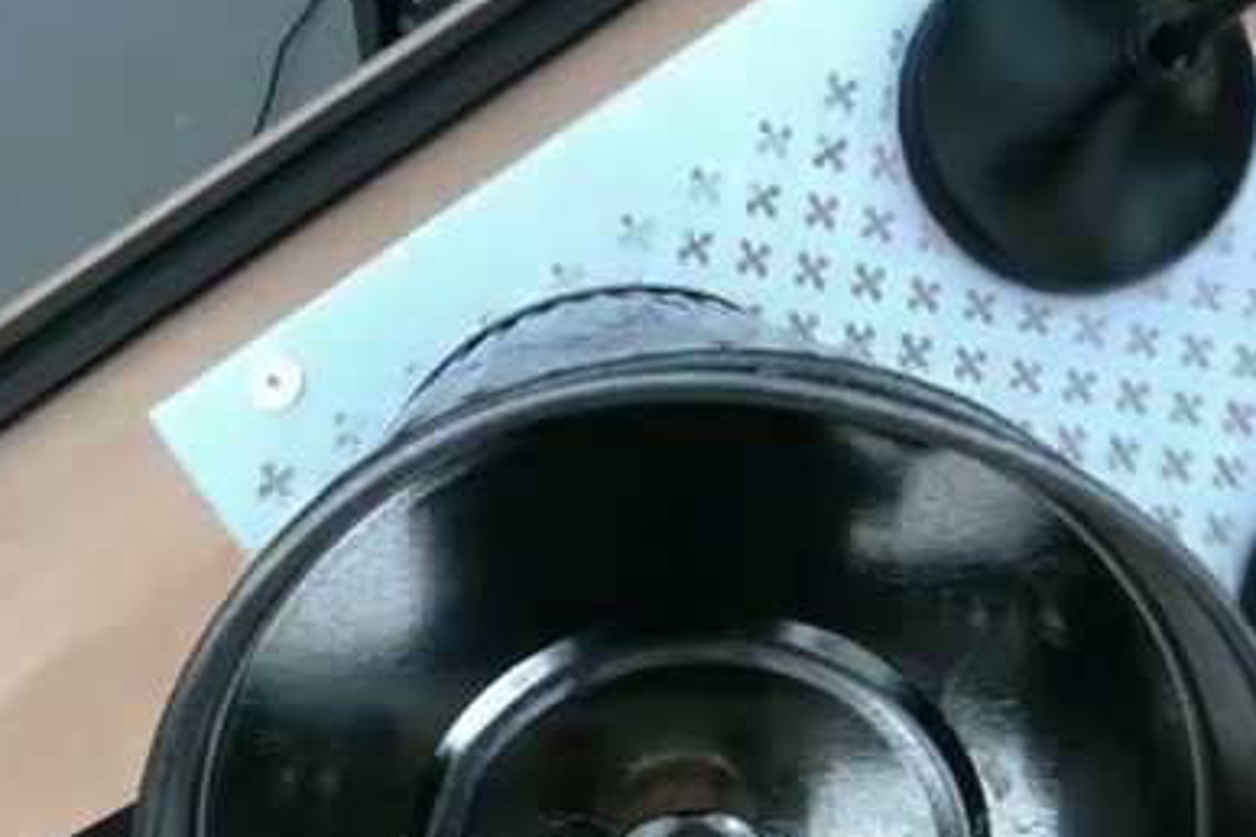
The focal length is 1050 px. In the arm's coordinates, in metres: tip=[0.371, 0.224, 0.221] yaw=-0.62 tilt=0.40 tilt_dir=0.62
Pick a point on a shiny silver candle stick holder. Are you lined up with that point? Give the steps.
Shiny silver candle stick holder: pixel (718, 786)
Where the gripper would land: (643, 754)
Offset right in the image: about -0.003 m
Offset up in the image: about 0.003 m
Image right, in the arm's axes = (cos(yaw), sin(yaw)) = (cos(-0.62), sin(-0.62)) = (0.814, -0.581)
Image up, in the arm's axes = (-sin(yaw), cos(yaw)) = (0.581, 0.814)
Move = offset right * image right + offset up * image up = -0.003 * (0.814, -0.581) + 0.003 * (0.581, 0.814) = (-0.001, 0.004) m
New position = tip + move = (0.371, 0.224) + (-0.001, 0.004) = (0.370, 0.228) m
Distance to move = sqrt((-0.001)^2 + 0.004^2) = 0.004 m
Lined up (within 0.02 m)? 0.004 < 0.02, so yes
